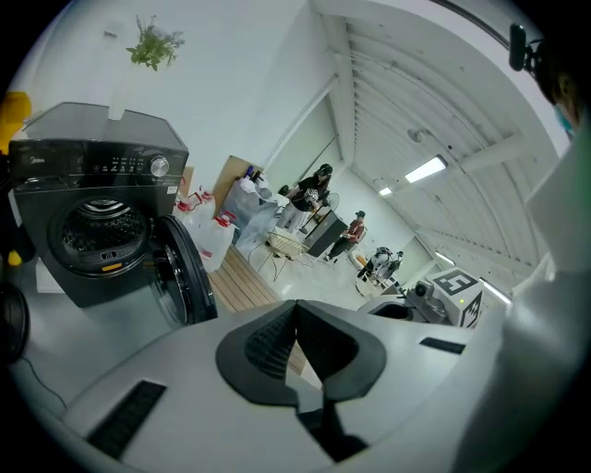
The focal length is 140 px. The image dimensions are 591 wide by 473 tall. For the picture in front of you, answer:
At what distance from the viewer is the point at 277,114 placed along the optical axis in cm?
127.2

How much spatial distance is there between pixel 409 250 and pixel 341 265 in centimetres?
345.5

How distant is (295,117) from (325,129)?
1.349 m

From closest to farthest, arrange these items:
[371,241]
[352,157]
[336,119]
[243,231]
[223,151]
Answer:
[223,151] < [243,231] < [336,119] < [352,157] < [371,241]

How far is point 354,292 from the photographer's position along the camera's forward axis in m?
3.106

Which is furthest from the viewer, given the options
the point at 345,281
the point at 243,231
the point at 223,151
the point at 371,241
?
the point at 371,241

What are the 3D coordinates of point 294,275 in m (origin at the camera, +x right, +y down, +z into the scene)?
(-0.022, 0.661, 2.185)

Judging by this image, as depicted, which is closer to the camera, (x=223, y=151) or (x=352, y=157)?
(x=223, y=151)

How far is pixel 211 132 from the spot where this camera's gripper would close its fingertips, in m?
1.437

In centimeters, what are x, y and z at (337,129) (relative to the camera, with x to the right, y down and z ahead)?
(98.9, -247.6, 274.8)

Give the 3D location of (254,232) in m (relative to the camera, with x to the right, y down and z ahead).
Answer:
(-0.561, -0.034, 1.858)

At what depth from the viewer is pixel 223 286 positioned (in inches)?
42.62

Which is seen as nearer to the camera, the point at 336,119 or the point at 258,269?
the point at 258,269

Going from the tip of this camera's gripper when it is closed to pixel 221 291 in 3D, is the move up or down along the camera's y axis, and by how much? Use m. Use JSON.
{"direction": "down", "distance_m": 0.421}

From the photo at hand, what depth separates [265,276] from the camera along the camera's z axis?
178.1cm

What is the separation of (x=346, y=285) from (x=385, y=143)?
10.797 feet

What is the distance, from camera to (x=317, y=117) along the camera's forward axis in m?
1.992

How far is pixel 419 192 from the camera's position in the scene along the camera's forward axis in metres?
2.857

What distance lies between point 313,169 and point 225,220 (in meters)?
3.272

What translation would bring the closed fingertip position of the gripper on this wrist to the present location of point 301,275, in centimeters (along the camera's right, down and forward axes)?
(9.4, 64.6, 220.2)

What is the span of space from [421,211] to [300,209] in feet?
13.963

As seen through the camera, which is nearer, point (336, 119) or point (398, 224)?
point (336, 119)

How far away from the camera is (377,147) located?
105.16 inches

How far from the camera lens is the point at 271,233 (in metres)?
1.550

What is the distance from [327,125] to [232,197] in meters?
2.423

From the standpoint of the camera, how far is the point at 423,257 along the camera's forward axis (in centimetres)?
455.9

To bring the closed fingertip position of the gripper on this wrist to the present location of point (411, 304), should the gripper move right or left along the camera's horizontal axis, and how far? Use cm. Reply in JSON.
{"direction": "right", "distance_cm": 16.4}
